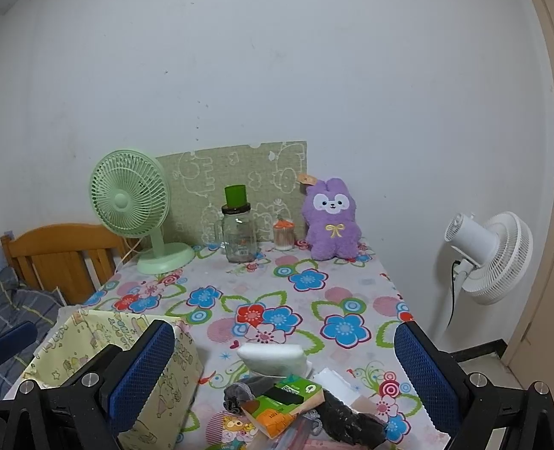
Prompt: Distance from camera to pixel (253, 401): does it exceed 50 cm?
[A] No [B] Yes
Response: [A]

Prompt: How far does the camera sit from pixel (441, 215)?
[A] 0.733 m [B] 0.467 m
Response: [A]

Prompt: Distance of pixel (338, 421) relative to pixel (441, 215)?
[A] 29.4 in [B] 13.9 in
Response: [A]

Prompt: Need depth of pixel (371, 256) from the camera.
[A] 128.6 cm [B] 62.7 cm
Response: [B]

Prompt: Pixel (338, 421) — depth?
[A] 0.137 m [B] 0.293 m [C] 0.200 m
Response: [C]

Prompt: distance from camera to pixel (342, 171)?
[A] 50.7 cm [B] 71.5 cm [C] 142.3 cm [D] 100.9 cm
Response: [B]

